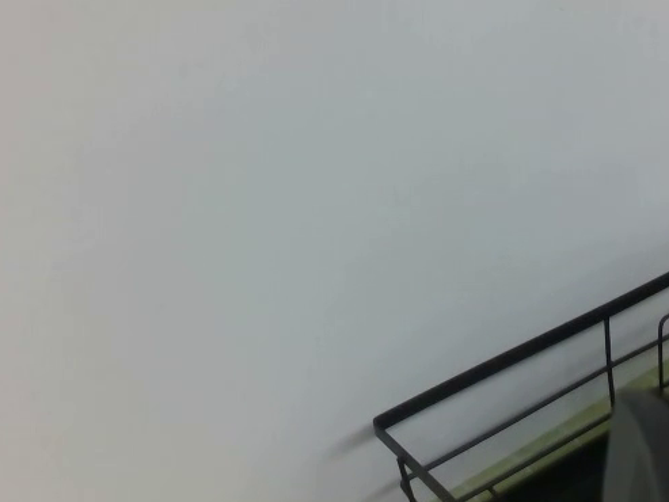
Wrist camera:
From the camera, how far is point 78,232?

about 41.7 centimetres

Between point 487,92 and point 668,219, which is nearer the lens?

point 487,92

Distance, point 78,232 to point 236,361?

about 13.1 centimetres

Could you estimate how far point 589,41 is from the camera?

about 53.3 centimetres

distance from camera to point 236,361?

about 49.6 centimetres

what is distance of point 646,373 to the camera

about 71.5 centimetres

How far into the scene is point 402,291, counting from the camera?

about 53.9 centimetres

what's the real distance point 589,41 to point 668,219

about 18.3 centimetres

